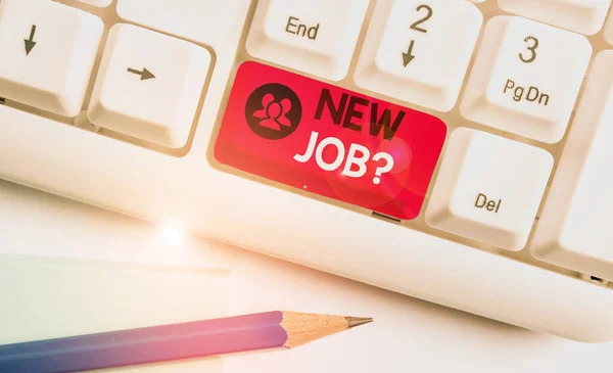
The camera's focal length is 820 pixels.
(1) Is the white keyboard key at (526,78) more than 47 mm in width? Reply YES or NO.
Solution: NO
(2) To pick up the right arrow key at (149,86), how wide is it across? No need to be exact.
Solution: 18 mm
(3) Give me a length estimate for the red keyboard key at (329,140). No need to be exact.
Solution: 36 mm
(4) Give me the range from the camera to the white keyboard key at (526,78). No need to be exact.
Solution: 137 mm
